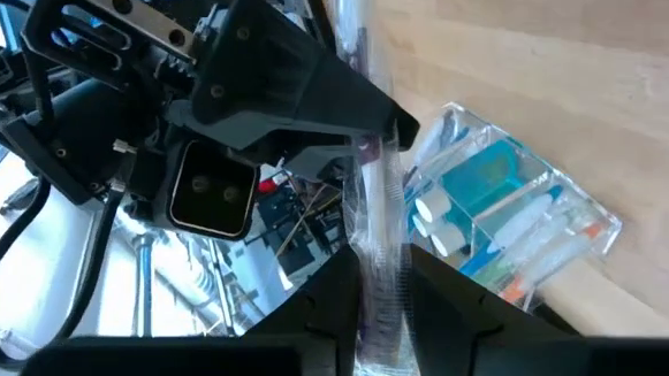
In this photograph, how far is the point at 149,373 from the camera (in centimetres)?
3.6

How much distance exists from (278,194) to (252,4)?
4.88 m

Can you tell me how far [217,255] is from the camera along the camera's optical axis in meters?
5.31

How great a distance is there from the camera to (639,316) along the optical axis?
0.28 meters

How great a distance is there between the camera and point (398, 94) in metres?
0.47

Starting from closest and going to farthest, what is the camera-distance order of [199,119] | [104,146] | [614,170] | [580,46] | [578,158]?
[199,119] → [104,146] → [580,46] → [614,170] → [578,158]

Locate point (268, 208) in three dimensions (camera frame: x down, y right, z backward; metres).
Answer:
(0.276, -0.869, -4.975)

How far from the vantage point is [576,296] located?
34.0 centimetres

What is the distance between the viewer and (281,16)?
14.5cm

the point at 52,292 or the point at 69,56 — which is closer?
the point at 69,56

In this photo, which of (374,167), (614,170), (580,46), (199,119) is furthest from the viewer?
(614,170)

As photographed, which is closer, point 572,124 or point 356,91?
point 356,91

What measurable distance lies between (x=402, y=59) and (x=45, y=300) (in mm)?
3497

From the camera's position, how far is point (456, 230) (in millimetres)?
303

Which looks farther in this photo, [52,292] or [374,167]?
[52,292]

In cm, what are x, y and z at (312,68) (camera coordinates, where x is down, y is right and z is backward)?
(-4.4, -0.8, -13.6)

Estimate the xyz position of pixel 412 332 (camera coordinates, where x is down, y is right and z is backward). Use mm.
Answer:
(35, 19, -90)

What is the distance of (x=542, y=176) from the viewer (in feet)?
0.91

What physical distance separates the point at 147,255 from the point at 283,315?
194.14 inches

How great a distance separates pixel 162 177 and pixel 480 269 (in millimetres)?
232

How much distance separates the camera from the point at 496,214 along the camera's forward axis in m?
0.27

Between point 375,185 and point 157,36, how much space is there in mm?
100

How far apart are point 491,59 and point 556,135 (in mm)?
75
